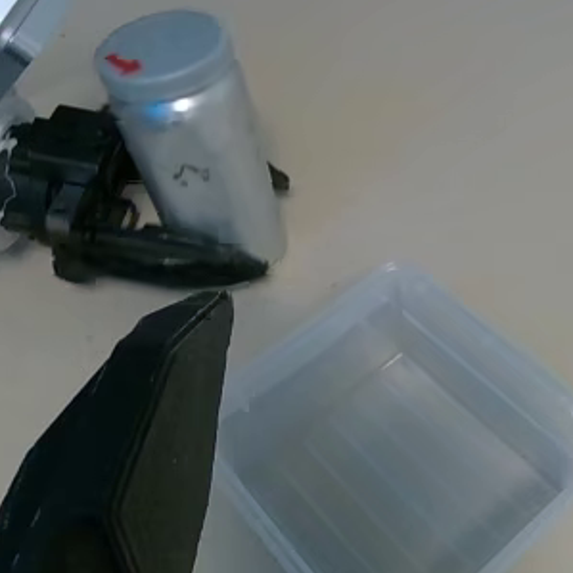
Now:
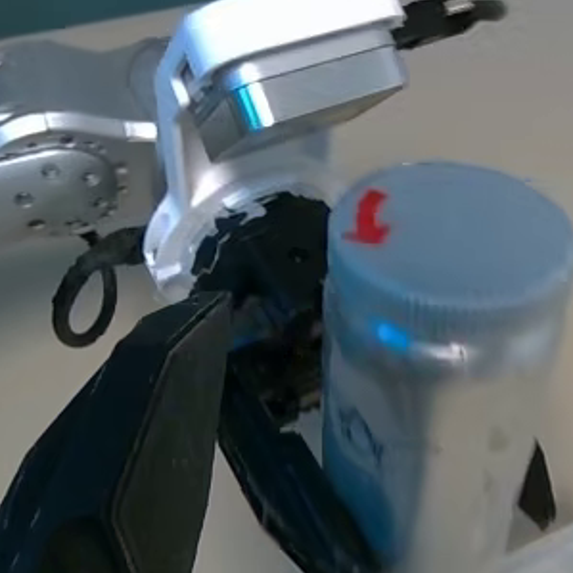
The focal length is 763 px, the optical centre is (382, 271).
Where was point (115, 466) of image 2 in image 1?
on the gripper
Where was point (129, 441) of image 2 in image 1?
on the gripper
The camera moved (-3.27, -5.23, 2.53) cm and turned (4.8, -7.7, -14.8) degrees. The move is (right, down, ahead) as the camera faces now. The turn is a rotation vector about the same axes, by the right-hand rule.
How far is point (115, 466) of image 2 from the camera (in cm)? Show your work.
Same point in image 1: it moves with the camera, so can't triangulate
Estimated depth ≈ 8.1 cm
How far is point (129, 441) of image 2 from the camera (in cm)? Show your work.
Same point in image 1: it moves with the camera, so can't triangulate
Estimated depth ≈ 8.4 cm
